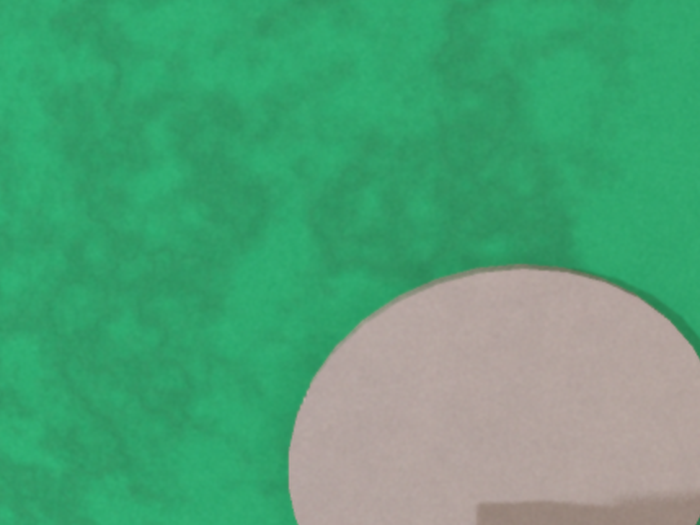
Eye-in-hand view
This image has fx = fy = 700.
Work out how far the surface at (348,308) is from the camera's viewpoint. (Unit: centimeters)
14.7 centimeters

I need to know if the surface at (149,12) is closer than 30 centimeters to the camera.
Yes

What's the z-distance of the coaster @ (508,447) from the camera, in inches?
5.9 inches

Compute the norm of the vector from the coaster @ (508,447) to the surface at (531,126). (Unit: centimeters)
7.0 centimeters

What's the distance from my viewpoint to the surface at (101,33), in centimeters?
13.6 centimeters

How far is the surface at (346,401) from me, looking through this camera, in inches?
5.8 inches

